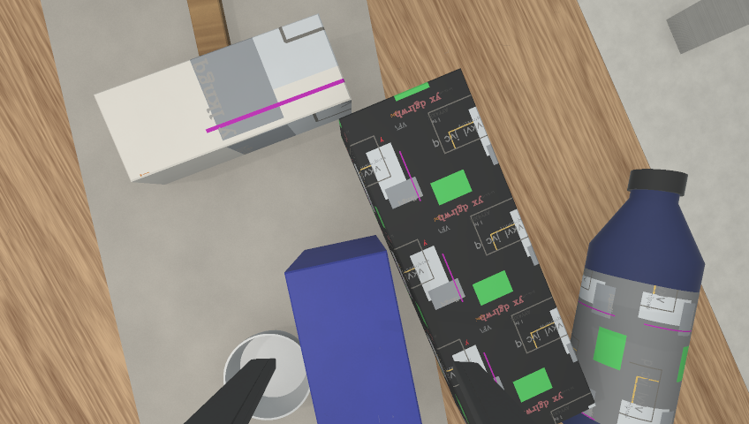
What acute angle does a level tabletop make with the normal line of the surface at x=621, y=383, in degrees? 52
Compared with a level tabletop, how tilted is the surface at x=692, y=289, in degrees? 17
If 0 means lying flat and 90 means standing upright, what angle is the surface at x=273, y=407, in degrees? 76
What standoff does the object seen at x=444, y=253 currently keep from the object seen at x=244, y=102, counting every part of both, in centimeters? 1.1
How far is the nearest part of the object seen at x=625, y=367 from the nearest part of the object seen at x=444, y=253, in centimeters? 0.4
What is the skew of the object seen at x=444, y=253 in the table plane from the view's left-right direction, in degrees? 67
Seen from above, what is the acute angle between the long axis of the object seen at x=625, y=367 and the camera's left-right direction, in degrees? 80
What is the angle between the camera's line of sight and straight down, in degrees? 4
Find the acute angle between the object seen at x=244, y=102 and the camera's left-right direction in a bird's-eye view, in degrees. 21
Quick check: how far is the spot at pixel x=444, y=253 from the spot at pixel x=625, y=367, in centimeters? 13.1
